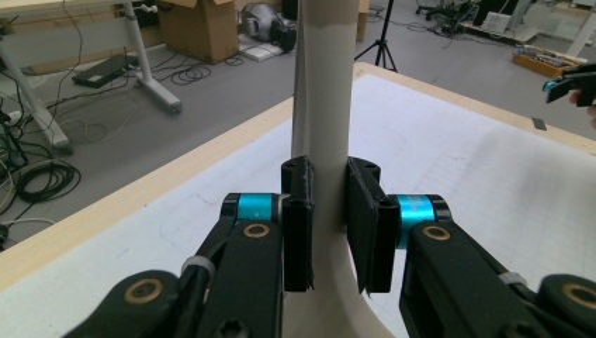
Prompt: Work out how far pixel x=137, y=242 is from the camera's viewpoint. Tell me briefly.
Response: The range from the camera to pixel x=137, y=242 is 0.36 m.

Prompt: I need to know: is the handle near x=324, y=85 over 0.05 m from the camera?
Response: Yes.

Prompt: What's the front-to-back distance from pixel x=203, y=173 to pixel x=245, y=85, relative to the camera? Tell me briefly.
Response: The camera's distance to pixel x=245, y=85 is greater than its distance to pixel x=203, y=173 by 1.56 m.

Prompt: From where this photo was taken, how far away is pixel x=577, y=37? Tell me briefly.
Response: In camera coordinates, pixel x=577, y=37 has a depth of 3.01 m.

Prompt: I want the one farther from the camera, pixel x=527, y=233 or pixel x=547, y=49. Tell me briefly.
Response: Of pixel x=527, y=233 and pixel x=547, y=49, the one sitting further away is pixel x=547, y=49.

